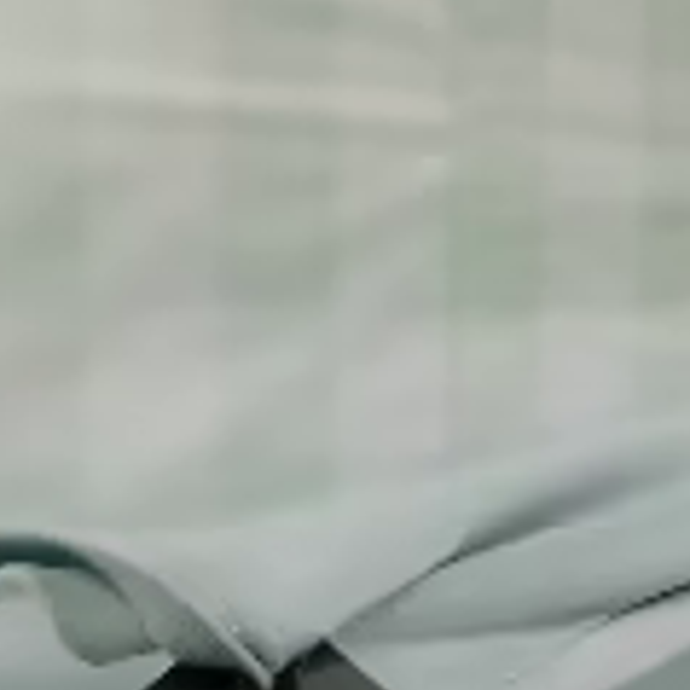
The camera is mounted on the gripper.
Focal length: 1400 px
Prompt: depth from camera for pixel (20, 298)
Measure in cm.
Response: Approximately 35.9 centimetres.

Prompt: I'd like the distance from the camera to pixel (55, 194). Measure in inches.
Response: Approximately 14.4 inches.

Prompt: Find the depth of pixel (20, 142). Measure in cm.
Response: Approximately 36.1 centimetres.

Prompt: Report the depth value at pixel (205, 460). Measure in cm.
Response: Approximately 38.4 centimetres.

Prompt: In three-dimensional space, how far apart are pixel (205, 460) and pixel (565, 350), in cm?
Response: Approximately 13.4 centimetres.

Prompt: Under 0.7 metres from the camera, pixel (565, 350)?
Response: Yes.

